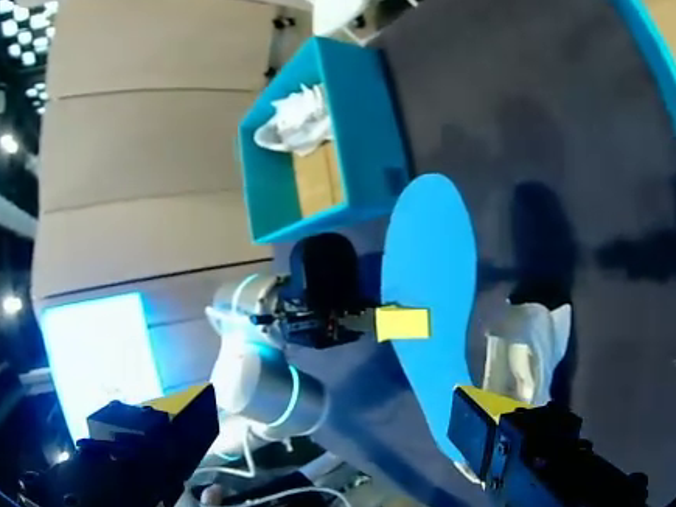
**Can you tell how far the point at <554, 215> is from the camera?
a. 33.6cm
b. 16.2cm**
a. 33.6cm

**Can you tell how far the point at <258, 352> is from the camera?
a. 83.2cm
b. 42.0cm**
b. 42.0cm

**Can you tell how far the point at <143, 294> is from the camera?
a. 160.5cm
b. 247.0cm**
a. 160.5cm

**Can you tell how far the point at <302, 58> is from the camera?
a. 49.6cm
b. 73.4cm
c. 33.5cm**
a. 49.6cm

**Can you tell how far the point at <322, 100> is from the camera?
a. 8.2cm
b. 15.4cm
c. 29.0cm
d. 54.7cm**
d. 54.7cm

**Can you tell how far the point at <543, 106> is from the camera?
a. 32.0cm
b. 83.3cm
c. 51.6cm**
a. 32.0cm

